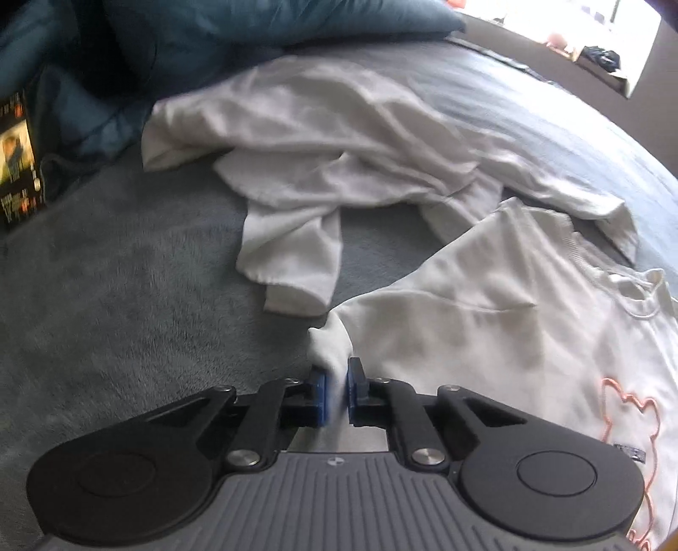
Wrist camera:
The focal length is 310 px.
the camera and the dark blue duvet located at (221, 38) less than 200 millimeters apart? nope
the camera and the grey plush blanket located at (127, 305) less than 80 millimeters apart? nope
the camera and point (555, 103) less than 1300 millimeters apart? yep
